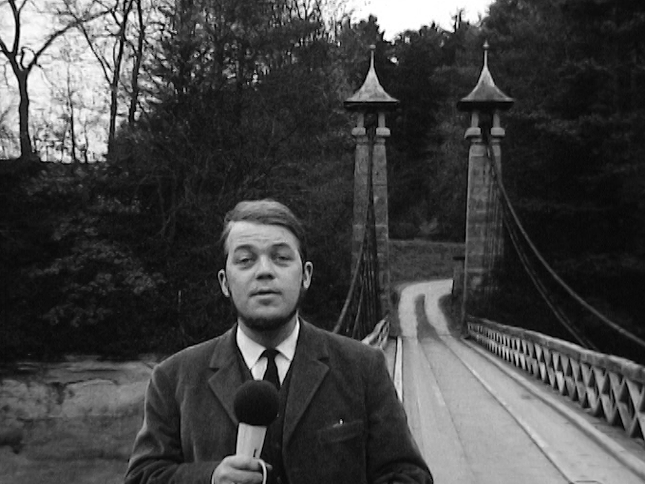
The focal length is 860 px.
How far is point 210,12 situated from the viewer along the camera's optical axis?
1265 cm

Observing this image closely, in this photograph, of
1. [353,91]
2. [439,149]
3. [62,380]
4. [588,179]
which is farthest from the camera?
[439,149]

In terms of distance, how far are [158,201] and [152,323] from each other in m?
1.85

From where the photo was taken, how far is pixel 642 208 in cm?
1383

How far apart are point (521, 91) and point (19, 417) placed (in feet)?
38.6

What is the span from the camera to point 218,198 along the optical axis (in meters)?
12.2

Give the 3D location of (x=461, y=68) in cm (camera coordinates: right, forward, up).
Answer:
(437, 2712, 545)

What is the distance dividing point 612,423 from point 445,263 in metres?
24.2

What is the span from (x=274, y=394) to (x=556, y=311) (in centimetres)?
1029

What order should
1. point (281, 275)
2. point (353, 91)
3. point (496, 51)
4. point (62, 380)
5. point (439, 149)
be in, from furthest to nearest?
point (439, 149)
point (496, 51)
point (353, 91)
point (62, 380)
point (281, 275)

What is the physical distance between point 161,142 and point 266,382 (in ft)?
38.3

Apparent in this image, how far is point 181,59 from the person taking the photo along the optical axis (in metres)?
12.1

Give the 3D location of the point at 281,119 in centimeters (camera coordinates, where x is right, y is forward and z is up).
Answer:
(-65, 1372, 194)

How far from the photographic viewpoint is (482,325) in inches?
478

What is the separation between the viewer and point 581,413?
17.5 feet

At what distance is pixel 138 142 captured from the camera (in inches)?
493

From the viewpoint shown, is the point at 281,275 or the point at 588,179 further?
the point at 588,179

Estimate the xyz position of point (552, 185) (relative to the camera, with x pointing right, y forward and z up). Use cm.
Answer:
(424, 1595, 105)

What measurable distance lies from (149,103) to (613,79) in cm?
775

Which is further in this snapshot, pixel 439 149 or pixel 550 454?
pixel 439 149

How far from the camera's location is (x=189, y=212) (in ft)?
41.0

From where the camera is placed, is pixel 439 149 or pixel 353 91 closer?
pixel 353 91

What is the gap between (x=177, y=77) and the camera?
1222cm
